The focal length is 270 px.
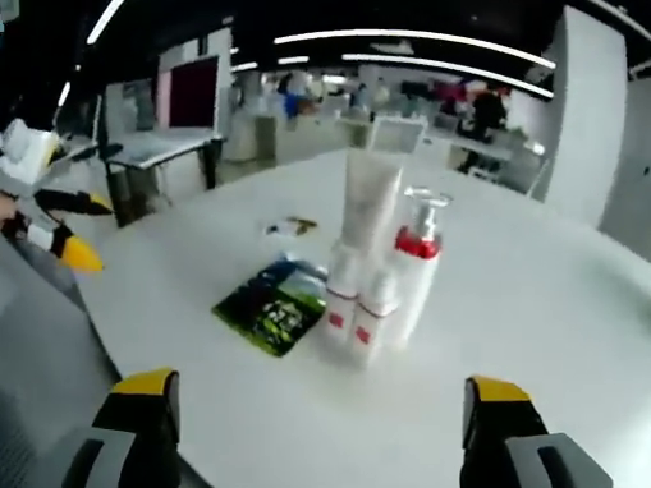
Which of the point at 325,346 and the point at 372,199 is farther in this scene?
the point at 325,346

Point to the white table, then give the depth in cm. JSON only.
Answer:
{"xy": [526, 317], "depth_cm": 30.6}

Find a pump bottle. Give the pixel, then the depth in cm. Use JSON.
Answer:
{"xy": [416, 270], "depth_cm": 21.4}

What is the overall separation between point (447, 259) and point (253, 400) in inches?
14.33

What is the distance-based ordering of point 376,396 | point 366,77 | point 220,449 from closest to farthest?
point 220,449, point 376,396, point 366,77

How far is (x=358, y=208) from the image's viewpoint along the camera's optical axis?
23.2 cm

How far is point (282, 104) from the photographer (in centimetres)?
282.1

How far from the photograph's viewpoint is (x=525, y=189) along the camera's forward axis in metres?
1.603

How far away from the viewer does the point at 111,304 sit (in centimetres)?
28.6

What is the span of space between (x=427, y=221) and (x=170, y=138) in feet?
2.546

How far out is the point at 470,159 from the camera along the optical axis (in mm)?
2143

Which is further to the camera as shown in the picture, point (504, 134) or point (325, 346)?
point (504, 134)

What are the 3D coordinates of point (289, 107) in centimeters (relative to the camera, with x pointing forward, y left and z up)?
(282.0, 39.6, 157.2)

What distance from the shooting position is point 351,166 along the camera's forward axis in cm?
23.2

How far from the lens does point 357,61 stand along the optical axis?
368.6 cm

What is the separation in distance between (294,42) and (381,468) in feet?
16.403

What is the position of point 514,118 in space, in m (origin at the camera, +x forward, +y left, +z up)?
(3.019, -2.861, 1.916)

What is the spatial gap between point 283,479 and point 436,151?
2445 mm

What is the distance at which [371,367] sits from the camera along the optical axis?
0.811 ft

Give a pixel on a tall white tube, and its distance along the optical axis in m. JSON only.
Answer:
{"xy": [370, 213], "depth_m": 0.223}

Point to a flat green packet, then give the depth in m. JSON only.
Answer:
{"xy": [278, 304], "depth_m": 0.314}
